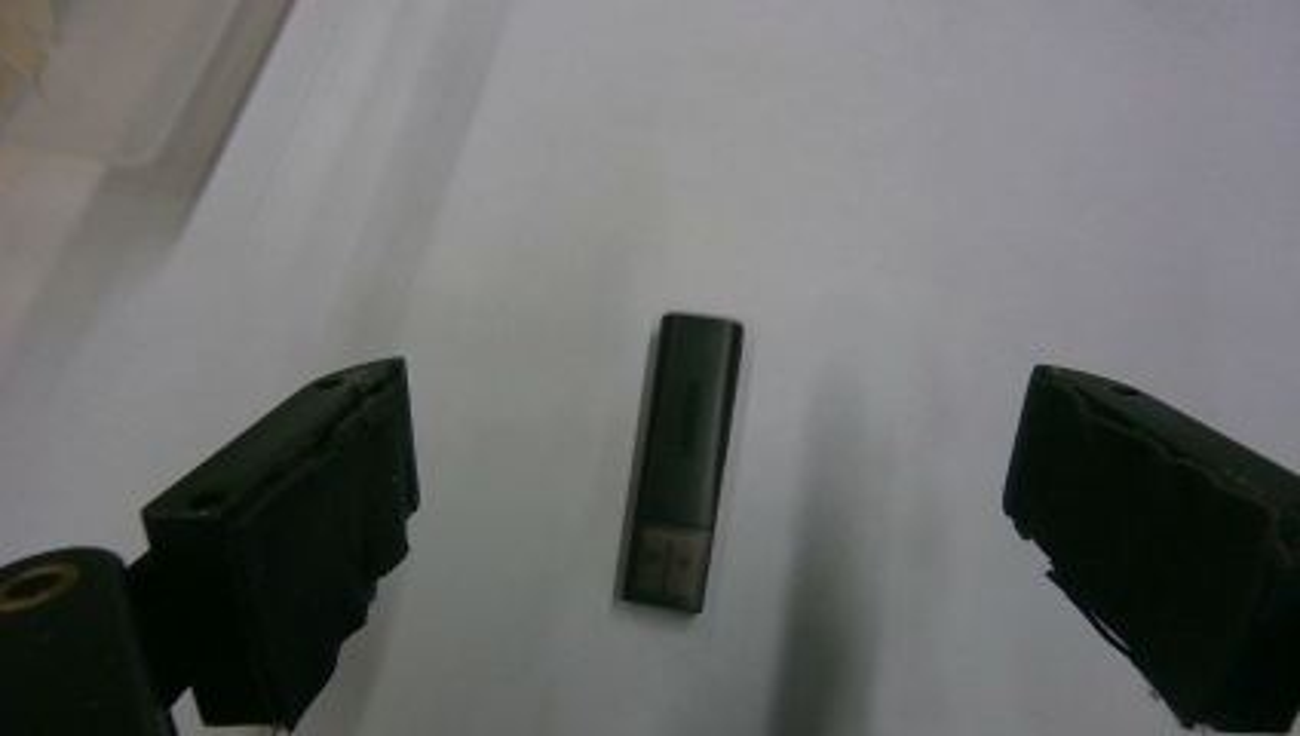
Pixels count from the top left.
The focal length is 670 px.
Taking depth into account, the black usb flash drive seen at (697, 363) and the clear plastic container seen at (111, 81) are 0.186 meters apart.
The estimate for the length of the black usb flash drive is 0.060 meters.
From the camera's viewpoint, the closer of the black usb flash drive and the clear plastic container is the black usb flash drive.
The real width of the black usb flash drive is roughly 0.017 meters.
